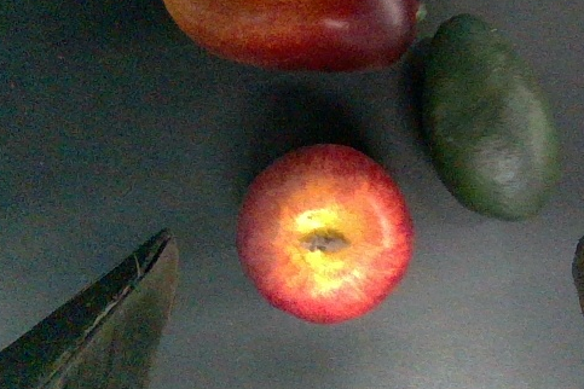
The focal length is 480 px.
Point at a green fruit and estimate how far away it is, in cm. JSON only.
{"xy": [489, 116], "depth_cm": 20.0}
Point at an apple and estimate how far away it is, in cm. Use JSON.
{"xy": [325, 233], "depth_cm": 18.4}
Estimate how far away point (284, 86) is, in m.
0.247
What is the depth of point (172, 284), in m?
0.098
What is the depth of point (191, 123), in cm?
24.5
